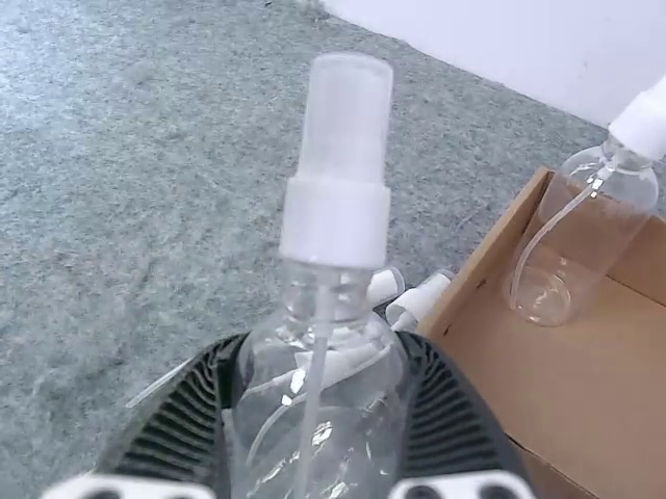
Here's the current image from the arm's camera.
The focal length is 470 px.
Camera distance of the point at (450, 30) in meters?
0.440
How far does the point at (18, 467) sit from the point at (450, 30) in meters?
0.451
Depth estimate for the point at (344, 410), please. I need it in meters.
0.102
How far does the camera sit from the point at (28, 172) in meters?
0.291
